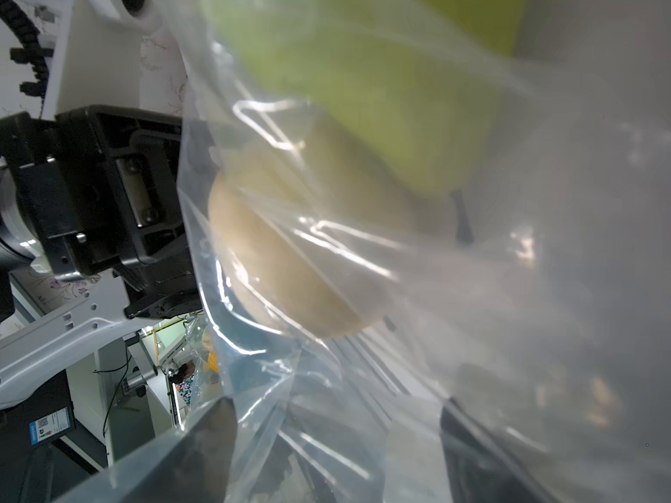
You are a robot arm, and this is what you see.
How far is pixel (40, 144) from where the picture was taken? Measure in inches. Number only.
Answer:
4.7
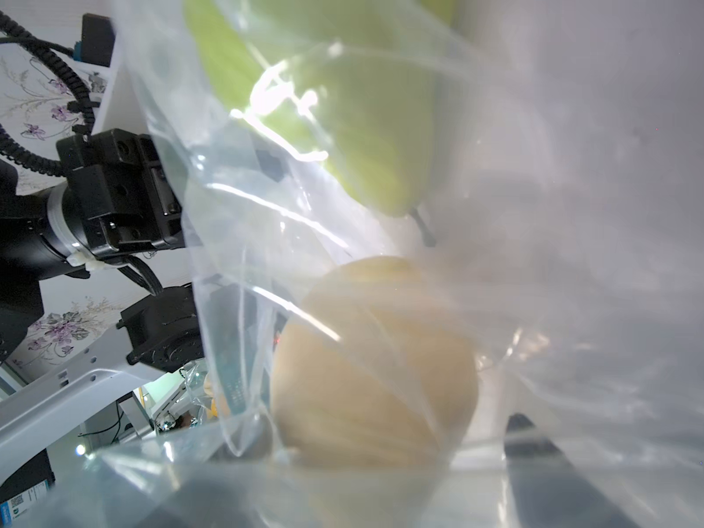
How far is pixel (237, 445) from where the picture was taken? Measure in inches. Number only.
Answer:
3.2
